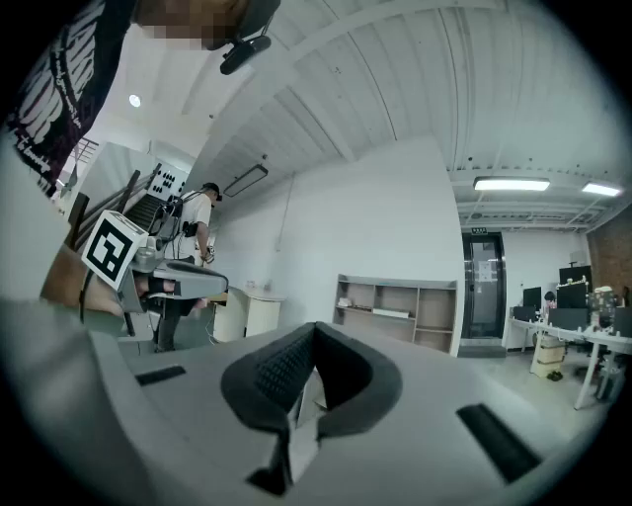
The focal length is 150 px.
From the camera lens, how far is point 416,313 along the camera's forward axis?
0.822 m

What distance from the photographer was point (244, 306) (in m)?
1.397

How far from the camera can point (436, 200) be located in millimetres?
1014

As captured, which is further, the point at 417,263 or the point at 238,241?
the point at 238,241

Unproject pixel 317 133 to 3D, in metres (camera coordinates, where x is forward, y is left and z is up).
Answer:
(1.536, -0.022, 1.413)

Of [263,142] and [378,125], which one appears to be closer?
[378,125]

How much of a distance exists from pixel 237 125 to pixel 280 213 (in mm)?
1283

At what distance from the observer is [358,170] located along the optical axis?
5.110 feet

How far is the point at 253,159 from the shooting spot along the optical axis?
79.17 inches

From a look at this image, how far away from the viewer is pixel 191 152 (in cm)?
188.4

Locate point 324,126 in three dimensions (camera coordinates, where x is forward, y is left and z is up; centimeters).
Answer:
(119.6, -8.4, 120.6)

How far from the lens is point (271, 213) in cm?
230.7

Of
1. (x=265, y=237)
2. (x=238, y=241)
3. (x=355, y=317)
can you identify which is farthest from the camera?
(x=238, y=241)

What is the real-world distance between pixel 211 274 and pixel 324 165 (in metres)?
2.136

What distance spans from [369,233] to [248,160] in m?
2.134

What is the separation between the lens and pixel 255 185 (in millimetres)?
2649

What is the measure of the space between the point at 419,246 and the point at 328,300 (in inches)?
35.97

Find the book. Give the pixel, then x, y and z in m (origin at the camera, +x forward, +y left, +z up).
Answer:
(392,312), at (0.880, -0.506, -0.408)
